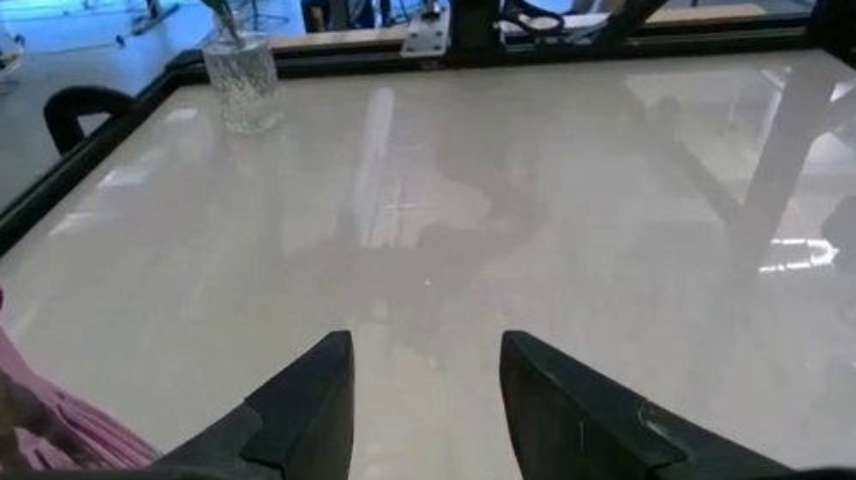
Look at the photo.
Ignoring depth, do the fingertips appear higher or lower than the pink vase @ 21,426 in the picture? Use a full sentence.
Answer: The fingertips are higher in the picture.
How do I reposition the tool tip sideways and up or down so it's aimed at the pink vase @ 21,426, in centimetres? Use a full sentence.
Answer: Aiming the tool tip at the pink vase @ 21,426 without moving forward requires 11.0 cm left and 4.1 cm down.
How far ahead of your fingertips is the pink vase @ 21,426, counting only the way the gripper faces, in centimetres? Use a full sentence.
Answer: Along the tool axis, the pink vase @ 21,426 sits beyond the tool tip by 3.4 cm.
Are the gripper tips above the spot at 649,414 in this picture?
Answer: Yes.
